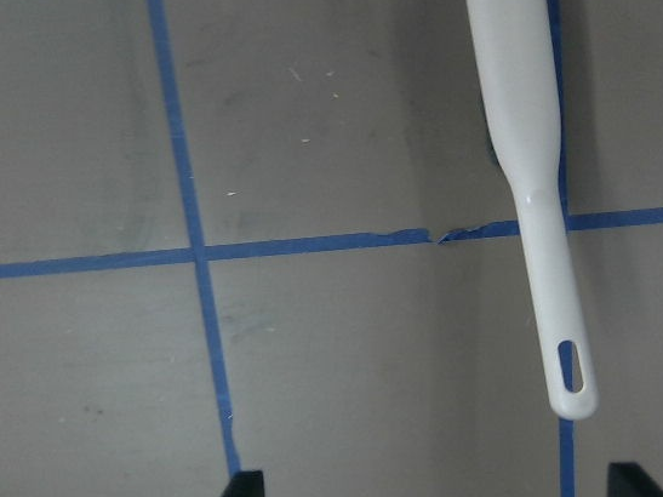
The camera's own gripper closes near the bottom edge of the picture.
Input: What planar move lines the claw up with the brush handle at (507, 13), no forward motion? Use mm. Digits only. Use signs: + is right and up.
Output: [46, 177]
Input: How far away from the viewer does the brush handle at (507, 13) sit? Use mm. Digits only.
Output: 284
